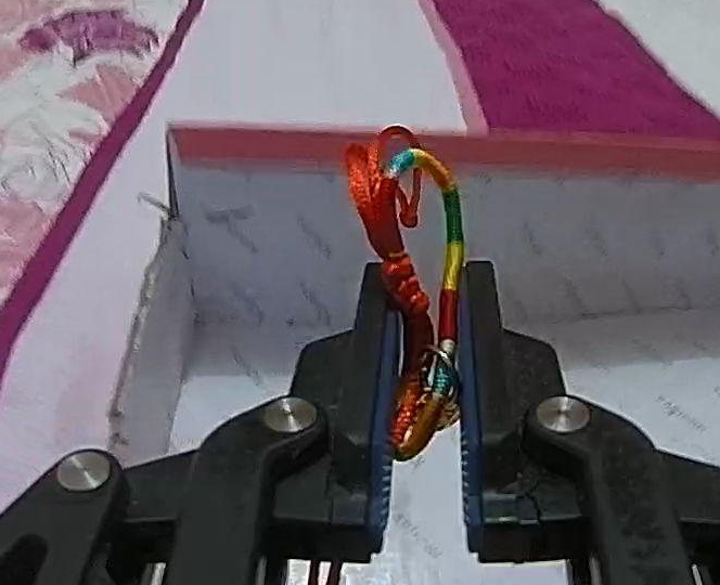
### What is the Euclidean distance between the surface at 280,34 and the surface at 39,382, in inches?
around 13.7 inches

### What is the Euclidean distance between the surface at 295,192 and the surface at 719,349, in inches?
around 7.3 inches

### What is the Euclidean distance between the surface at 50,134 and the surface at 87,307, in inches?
around 5.3 inches

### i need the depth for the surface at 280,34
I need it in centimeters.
around 47.6 centimeters

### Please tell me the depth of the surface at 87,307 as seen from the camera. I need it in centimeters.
around 25.2 centimeters

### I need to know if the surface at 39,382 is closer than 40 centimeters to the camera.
yes

